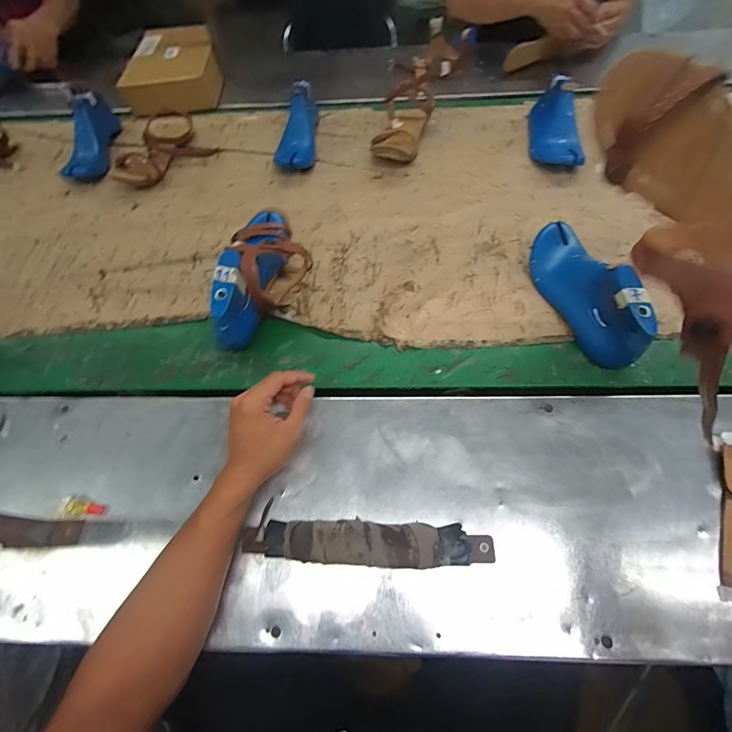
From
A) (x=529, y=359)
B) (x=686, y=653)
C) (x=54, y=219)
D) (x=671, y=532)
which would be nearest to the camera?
(x=686, y=653)

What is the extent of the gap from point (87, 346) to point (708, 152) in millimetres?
809

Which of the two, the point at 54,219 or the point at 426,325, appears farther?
the point at 54,219

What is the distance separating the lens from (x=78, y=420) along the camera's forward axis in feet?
1.803

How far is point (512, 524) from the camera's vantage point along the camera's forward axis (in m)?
0.438

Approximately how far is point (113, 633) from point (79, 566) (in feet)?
0.476

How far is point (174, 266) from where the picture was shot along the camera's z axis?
2.184ft

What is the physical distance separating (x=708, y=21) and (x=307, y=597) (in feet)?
6.460

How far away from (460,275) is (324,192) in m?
0.343

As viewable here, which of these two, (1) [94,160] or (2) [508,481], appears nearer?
(2) [508,481]

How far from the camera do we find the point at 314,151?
81.9cm

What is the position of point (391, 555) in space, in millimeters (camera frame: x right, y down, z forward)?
(27, 198, 387)

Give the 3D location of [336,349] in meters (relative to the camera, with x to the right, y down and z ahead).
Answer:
(-0.045, -0.025, 0.567)

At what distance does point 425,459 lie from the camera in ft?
1.588

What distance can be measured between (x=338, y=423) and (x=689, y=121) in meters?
0.476

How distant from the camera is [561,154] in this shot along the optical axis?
0.743m

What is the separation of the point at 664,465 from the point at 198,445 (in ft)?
2.004

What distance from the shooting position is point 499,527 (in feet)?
1.435

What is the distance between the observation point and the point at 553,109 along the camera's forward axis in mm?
773

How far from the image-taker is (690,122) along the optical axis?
0.323 meters

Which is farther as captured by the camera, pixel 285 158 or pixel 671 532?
pixel 285 158

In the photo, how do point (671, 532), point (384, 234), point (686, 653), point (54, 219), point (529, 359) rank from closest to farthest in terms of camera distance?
point (686, 653) → point (671, 532) → point (529, 359) → point (384, 234) → point (54, 219)

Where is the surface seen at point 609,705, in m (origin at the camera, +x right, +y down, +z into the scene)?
(0.529, 0.740, 0.804)
